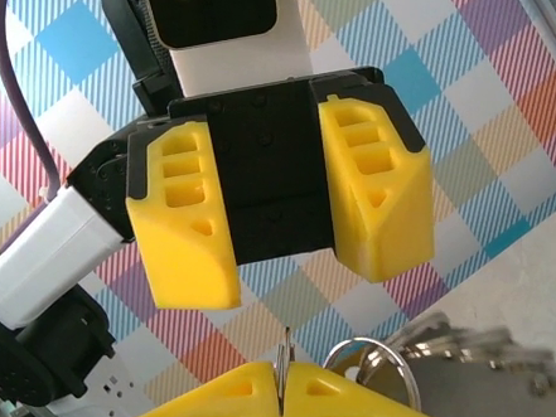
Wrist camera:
3D distance between pixel 120,340 and pixel 346,115 = 75.7 centimetres
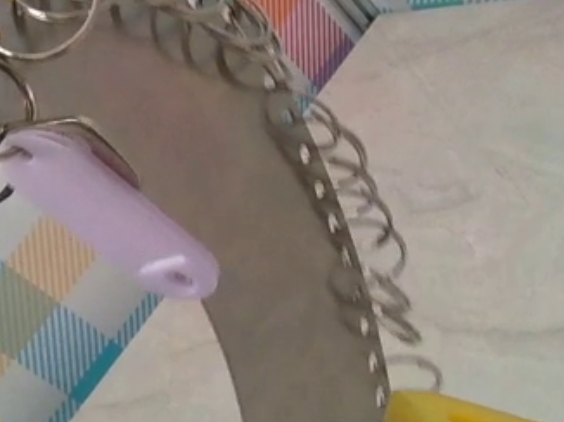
3D distance between pixel 54,350 and pixel 440,315 = 49.4 centimetres
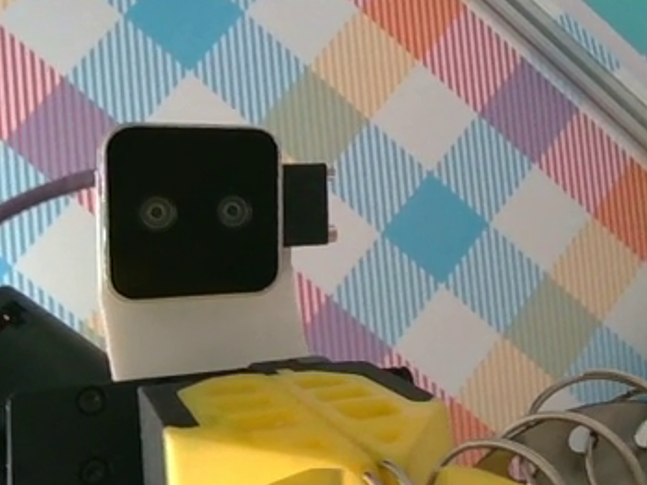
3D distance between pixel 449,215 and pixel 214,415 = 68.6 centimetres
